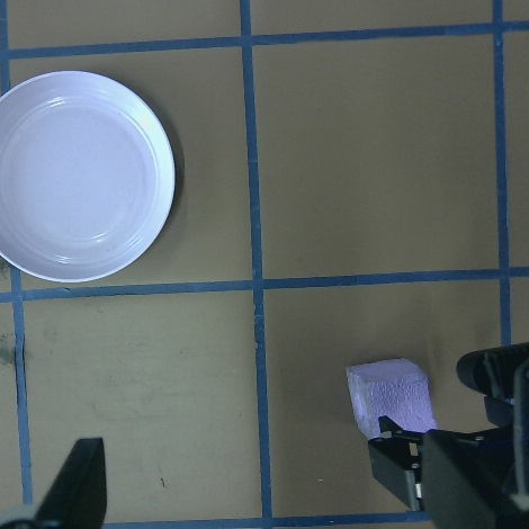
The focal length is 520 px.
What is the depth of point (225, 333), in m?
0.52
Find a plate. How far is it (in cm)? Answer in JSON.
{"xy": [71, 176], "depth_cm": 51.4}
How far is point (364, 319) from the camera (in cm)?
51.2
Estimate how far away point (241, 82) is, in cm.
51.0
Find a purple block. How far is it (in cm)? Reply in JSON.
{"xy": [391, 397], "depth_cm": 45.1}
